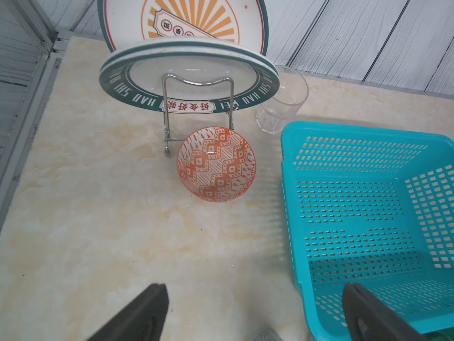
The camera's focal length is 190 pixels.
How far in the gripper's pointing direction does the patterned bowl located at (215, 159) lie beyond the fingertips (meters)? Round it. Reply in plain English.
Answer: The patterned bowl located at (215, 159) lies ahead of the gripper tips, along the gripper axis, by 0.25 meters.
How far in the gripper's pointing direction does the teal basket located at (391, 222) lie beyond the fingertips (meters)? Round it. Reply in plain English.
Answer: The teal basket located at (391, 222) lies ahead of the gripper tips, along the gripper axis, by 0.24 meters.
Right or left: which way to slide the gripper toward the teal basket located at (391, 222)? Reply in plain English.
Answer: From the hand's current position, the teal basket located at (391, 222) is to the right.
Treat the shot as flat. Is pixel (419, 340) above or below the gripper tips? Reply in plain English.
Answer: In the shot, pixel (419, 340) is below the gripper tips.
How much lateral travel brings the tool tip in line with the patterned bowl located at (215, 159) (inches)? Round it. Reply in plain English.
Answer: Lining my fingers up with the patterned bowl located at (215, 159) takes a sideways move of 2 inches to the left.
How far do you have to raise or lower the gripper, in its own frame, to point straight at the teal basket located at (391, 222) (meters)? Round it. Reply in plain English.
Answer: In the gripper's frame, the vertical correction needed to align with the teal basket located at (391, 222) is 0.15 meters down.
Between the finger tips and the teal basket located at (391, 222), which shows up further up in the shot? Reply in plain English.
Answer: In the shot, the teal basket located at (391, 222) appears further up.
